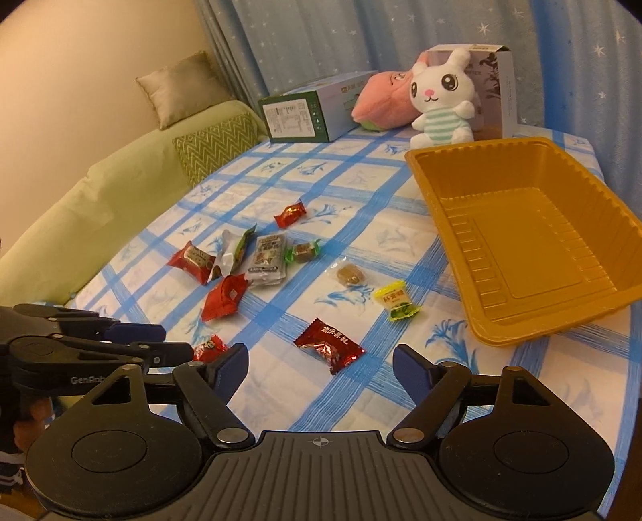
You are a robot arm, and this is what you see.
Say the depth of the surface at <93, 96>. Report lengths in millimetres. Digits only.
1061
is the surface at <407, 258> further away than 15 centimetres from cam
Yes
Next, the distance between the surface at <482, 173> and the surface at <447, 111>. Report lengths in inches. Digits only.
5.6
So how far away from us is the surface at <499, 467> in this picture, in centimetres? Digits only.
4.2
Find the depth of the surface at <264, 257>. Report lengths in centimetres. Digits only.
34.6
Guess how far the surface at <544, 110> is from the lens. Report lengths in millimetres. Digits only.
458
